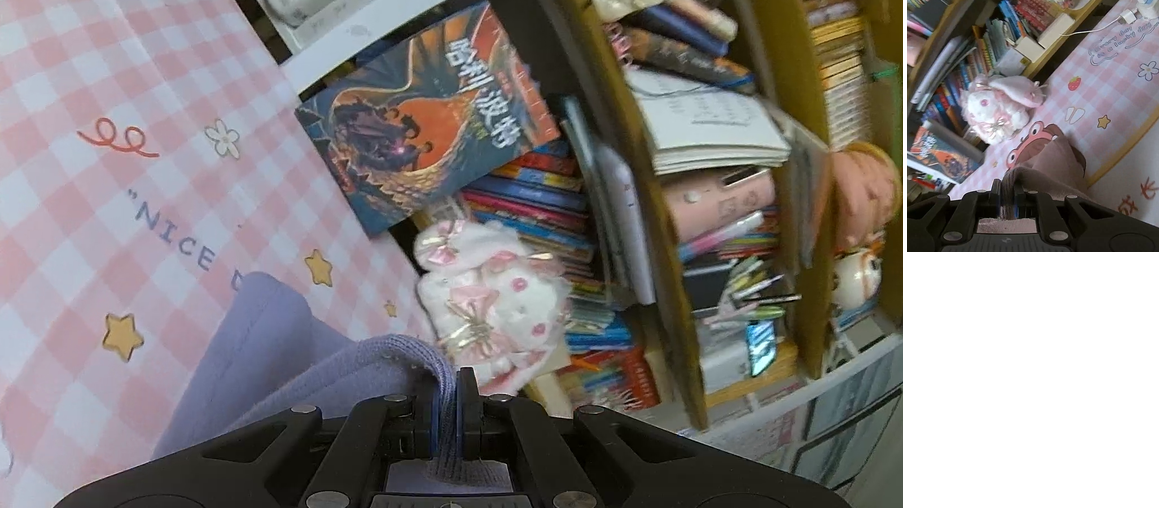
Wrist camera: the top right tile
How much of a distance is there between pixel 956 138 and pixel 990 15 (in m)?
0.418

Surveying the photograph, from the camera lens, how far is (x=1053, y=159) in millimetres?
299

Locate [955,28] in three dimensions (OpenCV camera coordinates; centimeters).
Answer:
(-23.2, -31.8, 47.4)

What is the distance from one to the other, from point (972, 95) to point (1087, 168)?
1.028 ft

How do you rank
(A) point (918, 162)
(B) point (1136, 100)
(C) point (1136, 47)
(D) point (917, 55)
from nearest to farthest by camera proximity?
(B) point (1136, 100) < (C) point (1136, 47) < (D) point (917, 55) < (A) point (918, 162)

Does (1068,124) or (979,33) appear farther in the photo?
(979,33)

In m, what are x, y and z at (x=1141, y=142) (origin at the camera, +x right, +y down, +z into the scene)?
(0.157, 0.019, 0.222)

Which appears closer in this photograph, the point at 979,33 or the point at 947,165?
the point at 979,33

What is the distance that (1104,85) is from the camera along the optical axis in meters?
0.325

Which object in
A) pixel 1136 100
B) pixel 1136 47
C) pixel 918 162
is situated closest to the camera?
pixel 1136 100

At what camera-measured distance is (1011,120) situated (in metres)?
0.452

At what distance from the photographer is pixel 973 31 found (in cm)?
47.1

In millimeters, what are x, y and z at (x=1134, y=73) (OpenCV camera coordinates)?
(185, -97, 278)

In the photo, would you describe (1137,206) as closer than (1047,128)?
Yes

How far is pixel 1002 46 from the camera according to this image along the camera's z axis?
0.502m

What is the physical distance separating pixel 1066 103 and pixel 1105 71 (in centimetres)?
11.2

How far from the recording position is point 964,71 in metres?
0.510

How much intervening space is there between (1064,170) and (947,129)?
1.446 feet

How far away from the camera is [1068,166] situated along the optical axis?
0.282m

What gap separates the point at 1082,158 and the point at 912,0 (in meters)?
0.581

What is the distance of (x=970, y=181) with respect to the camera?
0.574m

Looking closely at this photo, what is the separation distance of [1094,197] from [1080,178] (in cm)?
3.9

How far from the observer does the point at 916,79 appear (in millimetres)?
426
